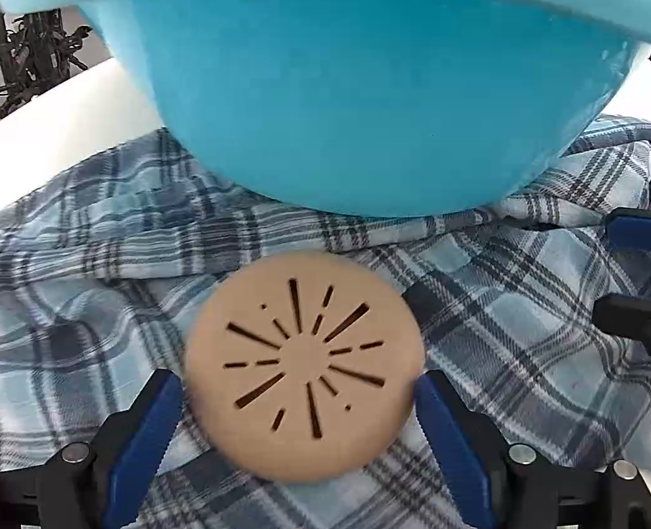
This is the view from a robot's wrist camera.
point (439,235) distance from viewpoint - 0.16m
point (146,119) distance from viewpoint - 0.21m
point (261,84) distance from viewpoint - 0.08m
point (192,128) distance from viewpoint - 0.12m
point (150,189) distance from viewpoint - 0.17m
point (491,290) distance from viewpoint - 0.14m
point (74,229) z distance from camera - 0.14m
